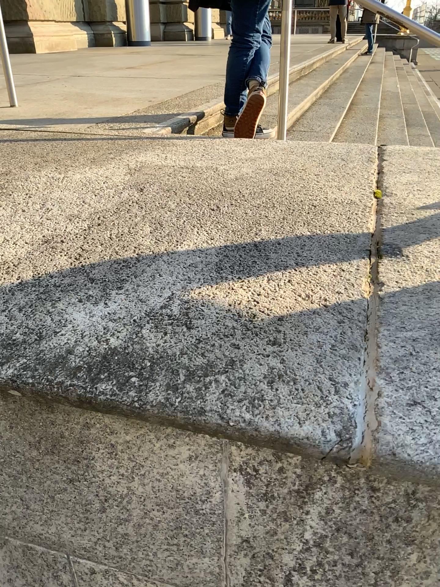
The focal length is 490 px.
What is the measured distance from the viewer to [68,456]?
2.72 feet

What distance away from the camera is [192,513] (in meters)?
0.81

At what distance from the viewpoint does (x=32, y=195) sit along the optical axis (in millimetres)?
1170

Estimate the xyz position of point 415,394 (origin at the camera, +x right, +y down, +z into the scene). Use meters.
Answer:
(0.22, 0.12, 0.54)

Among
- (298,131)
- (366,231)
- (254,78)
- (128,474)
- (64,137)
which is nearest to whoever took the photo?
(128,474)

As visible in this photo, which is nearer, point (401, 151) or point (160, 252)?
point (160, 252)

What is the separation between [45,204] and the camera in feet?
3.64

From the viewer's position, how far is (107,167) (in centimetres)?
137

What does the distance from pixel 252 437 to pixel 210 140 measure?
4.54 feet

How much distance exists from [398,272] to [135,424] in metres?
0.48

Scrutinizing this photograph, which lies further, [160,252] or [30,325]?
[160,252]

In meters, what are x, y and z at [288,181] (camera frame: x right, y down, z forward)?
(0.18, -0.27, 1.23)

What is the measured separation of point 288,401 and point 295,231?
1.53 ft

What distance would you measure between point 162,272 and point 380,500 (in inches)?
18.3

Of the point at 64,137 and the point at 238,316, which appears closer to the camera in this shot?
the point at 238,316

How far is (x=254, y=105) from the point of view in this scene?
2422 millimetres

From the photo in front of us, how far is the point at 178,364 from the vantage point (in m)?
0.60

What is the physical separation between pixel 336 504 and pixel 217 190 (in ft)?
2.40

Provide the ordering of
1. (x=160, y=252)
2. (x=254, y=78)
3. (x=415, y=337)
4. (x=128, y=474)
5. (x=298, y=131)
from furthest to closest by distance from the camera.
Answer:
(x=298, y=131) → (x=254, y=78) → (x=160, y=252) → (x=128, y=474) → (x=415, y=337)

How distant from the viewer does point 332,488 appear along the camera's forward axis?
682 millimetres

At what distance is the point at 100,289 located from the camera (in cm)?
76

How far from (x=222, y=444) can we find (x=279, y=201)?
0.58 metres

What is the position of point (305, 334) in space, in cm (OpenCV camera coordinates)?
(11, 6, 64)
